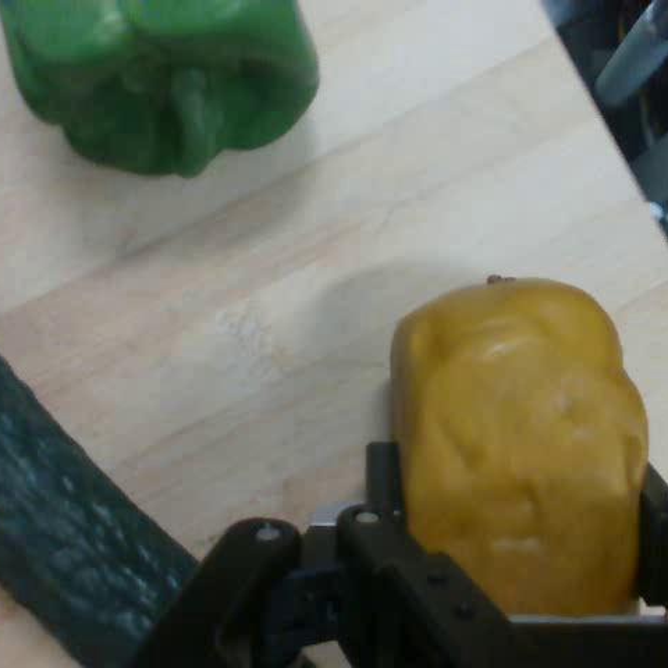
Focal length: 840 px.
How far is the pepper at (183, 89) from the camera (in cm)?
18.9
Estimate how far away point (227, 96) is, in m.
0.20
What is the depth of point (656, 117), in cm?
60.5
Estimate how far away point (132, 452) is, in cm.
22.2
